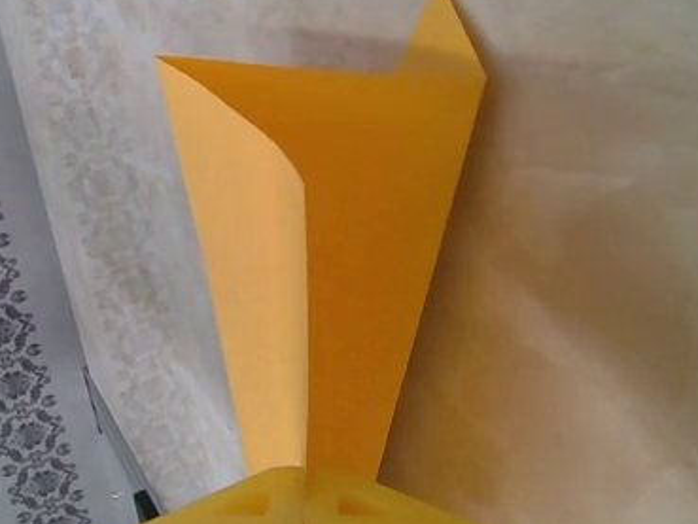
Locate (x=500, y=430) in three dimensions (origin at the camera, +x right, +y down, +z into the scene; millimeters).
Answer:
(25, 28, 127)

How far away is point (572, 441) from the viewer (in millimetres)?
112

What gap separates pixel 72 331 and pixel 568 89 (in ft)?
2.29

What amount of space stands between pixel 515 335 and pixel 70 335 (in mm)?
674

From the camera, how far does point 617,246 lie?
0.306 feet

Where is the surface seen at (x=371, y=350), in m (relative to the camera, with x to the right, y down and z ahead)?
(0.003, 0.013, 0.109)

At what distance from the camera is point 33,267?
0.68 meters

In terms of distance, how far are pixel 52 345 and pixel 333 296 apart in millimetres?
678

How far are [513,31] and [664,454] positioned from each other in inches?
2.26

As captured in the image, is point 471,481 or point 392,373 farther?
point 471,481

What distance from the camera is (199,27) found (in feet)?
0.63

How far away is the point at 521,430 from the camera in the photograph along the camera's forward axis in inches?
4.81

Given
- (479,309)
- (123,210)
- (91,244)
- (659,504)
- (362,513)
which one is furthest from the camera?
(91,244)

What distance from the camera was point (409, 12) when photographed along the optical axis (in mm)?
114

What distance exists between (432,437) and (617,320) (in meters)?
0.06

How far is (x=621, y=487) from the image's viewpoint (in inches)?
4.17

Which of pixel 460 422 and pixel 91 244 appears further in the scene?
pixel 91 244

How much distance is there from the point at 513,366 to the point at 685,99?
0.172 feet

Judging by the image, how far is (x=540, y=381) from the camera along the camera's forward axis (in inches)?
4.50

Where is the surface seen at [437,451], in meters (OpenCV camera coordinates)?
(0.017, 0.037, 0.148)

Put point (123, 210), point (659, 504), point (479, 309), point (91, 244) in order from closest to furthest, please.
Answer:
point (659, 504) < point (479, 309) < point (123, 210) < point (91, 244)

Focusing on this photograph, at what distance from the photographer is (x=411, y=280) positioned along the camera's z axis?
0.351 feet
